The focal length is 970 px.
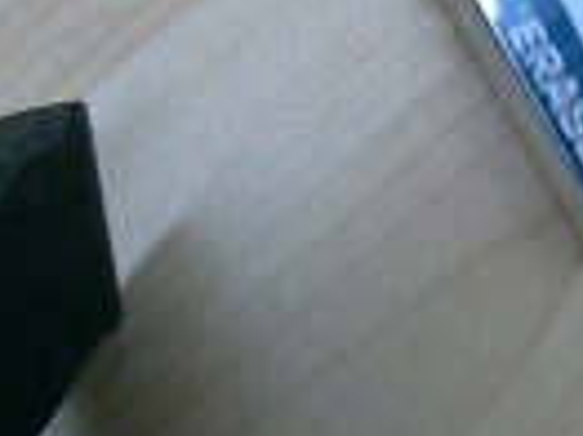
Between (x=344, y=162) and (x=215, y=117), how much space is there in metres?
0.015

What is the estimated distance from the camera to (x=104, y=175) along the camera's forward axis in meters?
0.107

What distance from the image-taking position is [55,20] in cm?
11.5

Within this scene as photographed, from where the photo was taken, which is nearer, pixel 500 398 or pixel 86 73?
pixel 500 398

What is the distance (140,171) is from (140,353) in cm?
1.9

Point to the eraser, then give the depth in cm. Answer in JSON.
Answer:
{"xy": [580, 37], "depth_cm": 8.9}

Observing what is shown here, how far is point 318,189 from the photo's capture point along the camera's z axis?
0.333 ft

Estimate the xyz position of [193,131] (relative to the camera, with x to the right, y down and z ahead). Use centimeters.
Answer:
(-1.0, -0.9, 10.7)

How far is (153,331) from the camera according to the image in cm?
10.0

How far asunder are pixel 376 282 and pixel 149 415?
2.5 centimetres

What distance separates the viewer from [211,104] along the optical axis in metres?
0.107

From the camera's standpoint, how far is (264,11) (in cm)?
11.0

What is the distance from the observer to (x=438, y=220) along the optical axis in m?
0.098

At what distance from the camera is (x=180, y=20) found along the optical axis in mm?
112

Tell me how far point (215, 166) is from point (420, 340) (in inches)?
1.12

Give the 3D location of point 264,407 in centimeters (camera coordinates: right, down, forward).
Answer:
(-0.2, 1.8, 9.5)
